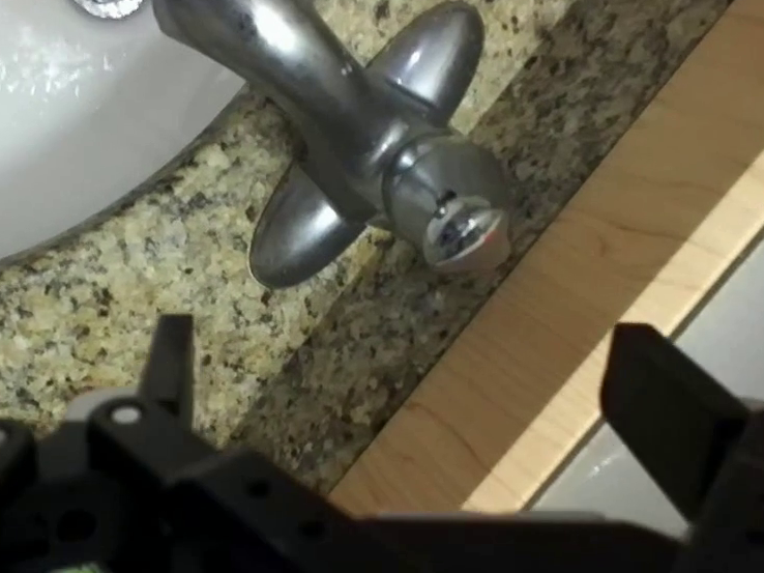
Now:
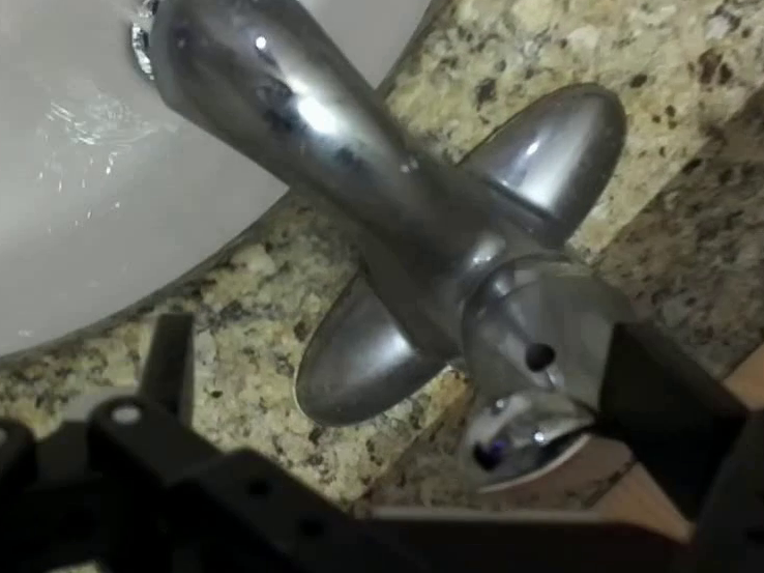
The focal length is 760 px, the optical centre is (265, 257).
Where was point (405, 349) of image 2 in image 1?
[334, 218]
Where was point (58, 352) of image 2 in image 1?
[59, 247]
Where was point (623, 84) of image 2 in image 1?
[480, 0]
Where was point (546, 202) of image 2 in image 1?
[430, 95]
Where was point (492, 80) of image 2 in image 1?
[386, 0]
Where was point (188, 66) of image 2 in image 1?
[182, 1]
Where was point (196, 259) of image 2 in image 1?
[163, 160]
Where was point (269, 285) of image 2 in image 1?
[225, 177]
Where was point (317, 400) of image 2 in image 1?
[266, 268]
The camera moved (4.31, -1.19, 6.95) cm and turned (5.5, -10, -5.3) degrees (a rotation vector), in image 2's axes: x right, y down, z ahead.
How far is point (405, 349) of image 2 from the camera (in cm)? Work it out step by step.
In image 1: (334, 218)
Lens distortion: small
With the camera's turn undone = (334, 218) rotated by (-5.5, 10, 5.3) degrees = (471, 304)
Disparity in x = 471 - 405 = 66 px
Pixels from centre = 471 - 265 = 206 px
Depth = (focal length * move right - pixels from centre * move ahead) / disparity = (760 * 4.31 - 206 * 6.95) / 66 = (3275.6 - 1431.7) / 66 = 1843.9 / 66 = 27.9 cm
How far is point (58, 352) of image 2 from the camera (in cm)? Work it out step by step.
In image 1: (59, 247)
Lens distortion: small
With the camera's turn undone = (59, 247) rotated by (-5.5, 10, 5.3) degrees = (194, 307)
Disparity in x = 194 - 58 = 136 px
Pixels from centre = 194 - 265 = -71 px
Depth = (focal length * move right - pixels from centre * move ahead) / disparity = (760 * 4.31 - (-71) * 6.95) / 136 = (3275.6 - (-493.45)) / 136 = 3769.05 / 136 = 27.7 cm
